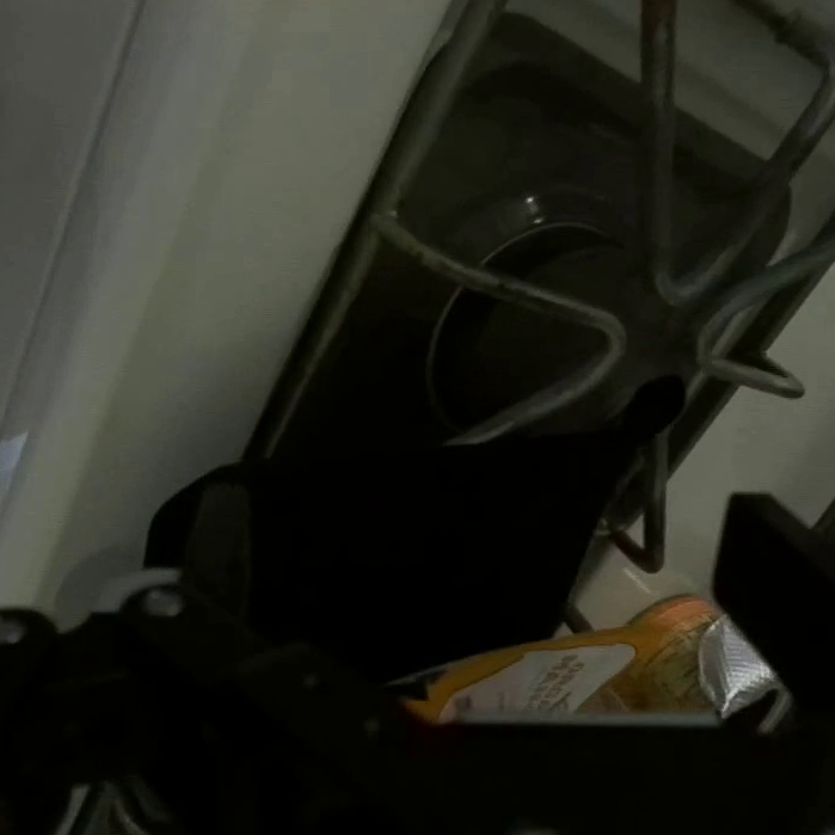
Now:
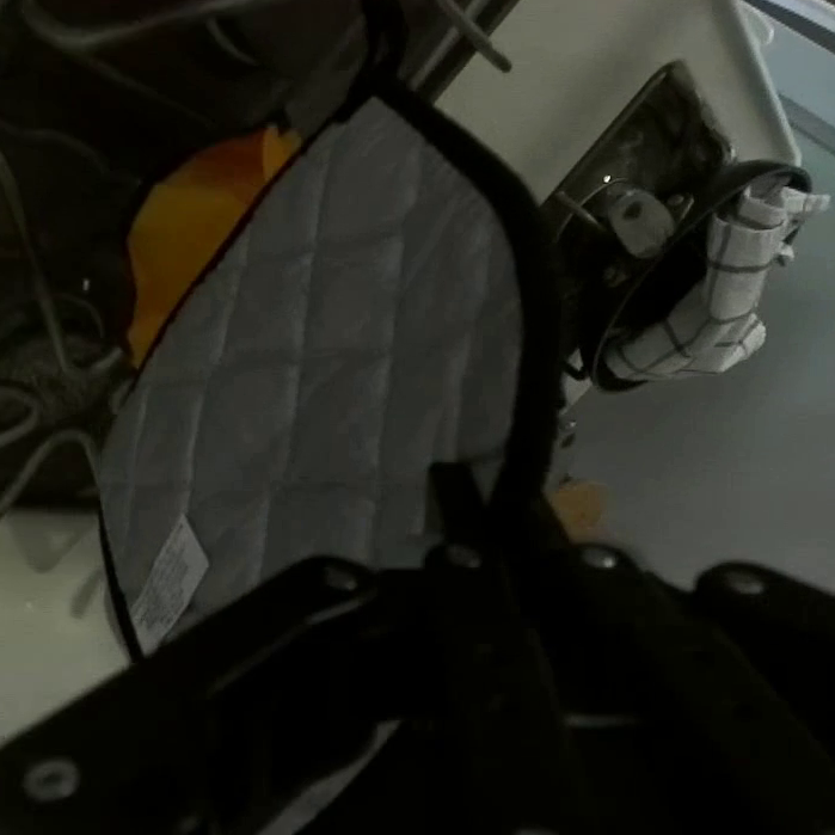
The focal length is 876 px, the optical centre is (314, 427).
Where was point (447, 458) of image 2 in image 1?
moved
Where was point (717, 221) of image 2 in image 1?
out of view
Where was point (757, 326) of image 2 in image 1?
out of view
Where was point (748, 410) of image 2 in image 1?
out of view
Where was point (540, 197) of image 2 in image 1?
out of view
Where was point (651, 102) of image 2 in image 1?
out of view
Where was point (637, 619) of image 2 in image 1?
on the gripper
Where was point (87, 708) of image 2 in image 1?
on the gripper
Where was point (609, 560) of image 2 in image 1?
on the gripper
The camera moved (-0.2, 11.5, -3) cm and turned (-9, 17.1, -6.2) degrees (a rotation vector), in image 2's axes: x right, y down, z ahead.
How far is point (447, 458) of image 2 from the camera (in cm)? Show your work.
Same point in image 1: it moved, so can't triangulate
Estimated depth ≈ 16.4 cm
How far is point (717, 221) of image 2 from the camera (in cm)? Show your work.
Same point in image 1: out of view, so can't triangulate
Estimated depth ≈ 55.6 cm
